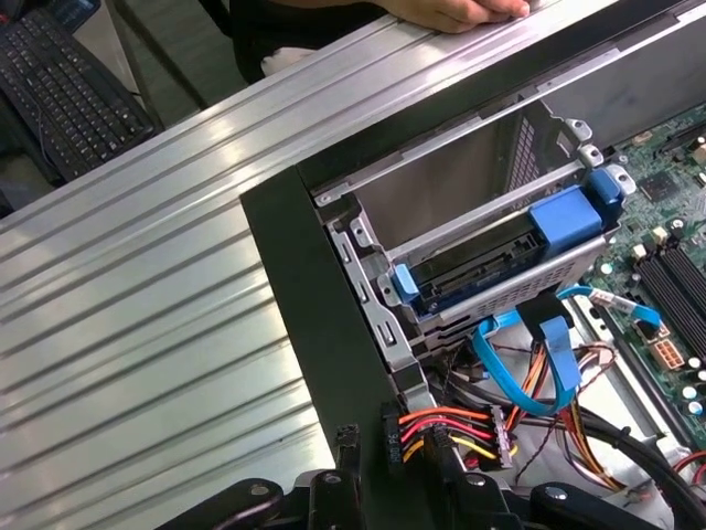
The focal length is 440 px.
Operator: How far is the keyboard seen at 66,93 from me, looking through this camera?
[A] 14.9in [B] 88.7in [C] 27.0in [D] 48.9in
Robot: C
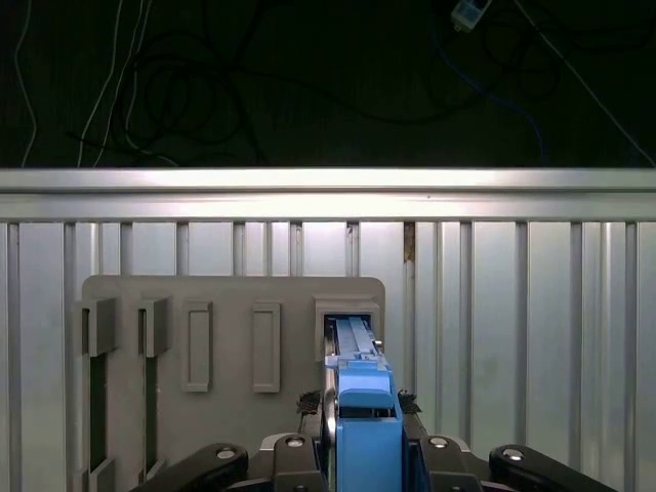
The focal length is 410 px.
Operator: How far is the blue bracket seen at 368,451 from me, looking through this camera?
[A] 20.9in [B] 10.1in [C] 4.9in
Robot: C
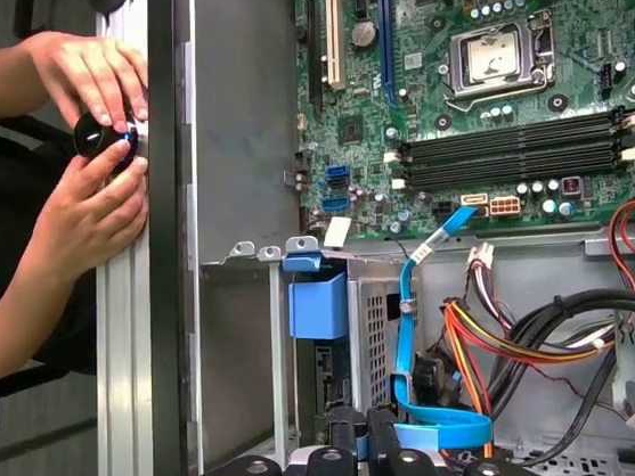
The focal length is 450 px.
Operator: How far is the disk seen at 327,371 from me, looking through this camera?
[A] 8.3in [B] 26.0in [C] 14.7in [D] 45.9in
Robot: A
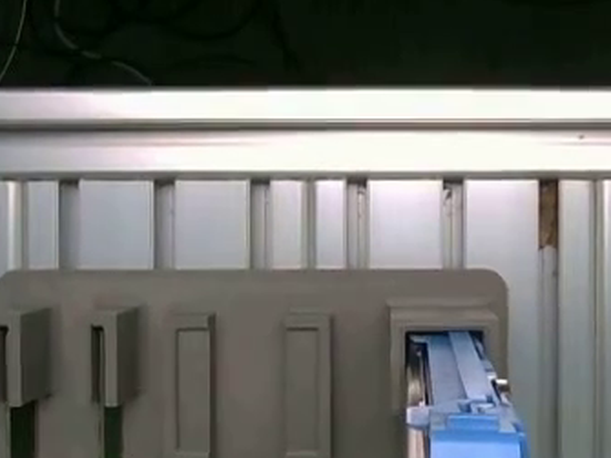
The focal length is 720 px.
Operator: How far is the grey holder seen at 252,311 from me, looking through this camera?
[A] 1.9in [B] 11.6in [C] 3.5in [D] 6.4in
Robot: B
